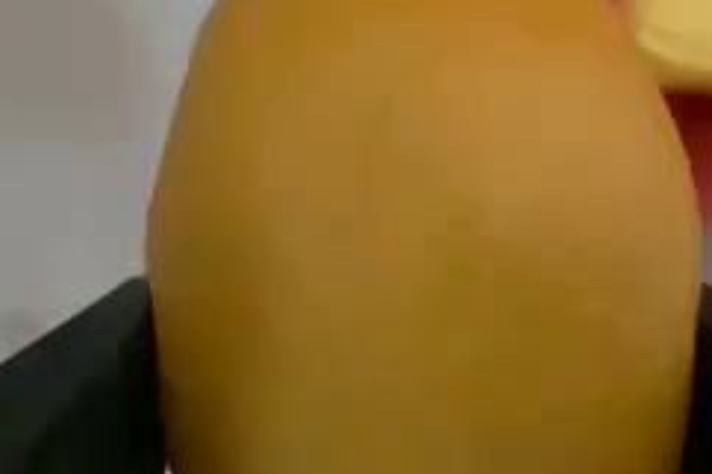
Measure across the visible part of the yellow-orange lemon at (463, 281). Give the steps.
True size ≈ 5.0 cm
Edges: (151, 281), (698, 281)
Apparent size = 698 − 151 = 547 px
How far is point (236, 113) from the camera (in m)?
0.082
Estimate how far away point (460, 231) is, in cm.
7.8
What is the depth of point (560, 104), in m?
0.080
